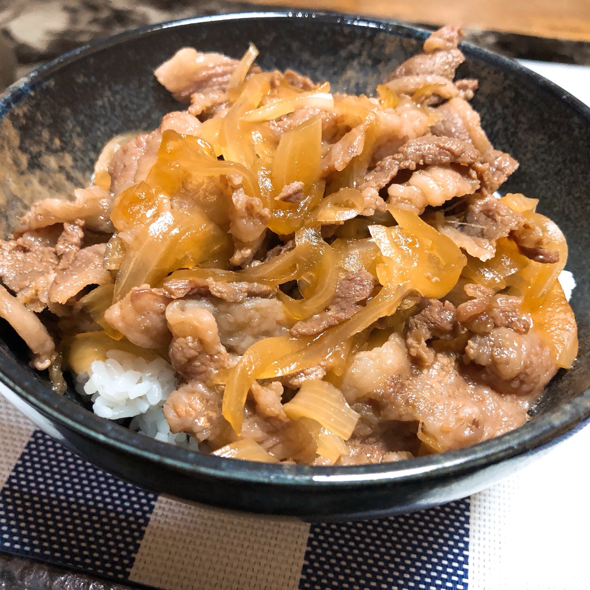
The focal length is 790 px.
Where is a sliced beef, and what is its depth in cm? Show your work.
Pixel: (449, 405)
Endpoints: (376, 392), (524, 421)
Apparent size = √((524 − 376)² + (421 − 392)²) = 151 px
Real size ≈ 4.2 cm
Distance = focal length × real size ÷ apparent size = 790 × 4.2 ÷ 151 = 22.0 cm
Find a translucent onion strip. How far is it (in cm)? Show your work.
Pixel: (338, 335)
Endpoints: (257, 377), (411, 288)
Apparent size = √((411 − 257)² + (377 − 288)²) = 178 px
Real size ≈ 4.9 cm
Distance = focal length × real size ÷ apparent size = 790 × 4.9 ÷ 178 = 21.7 cm
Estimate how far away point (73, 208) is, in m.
0.240
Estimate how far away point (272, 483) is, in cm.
17.7
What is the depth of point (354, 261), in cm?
22.8
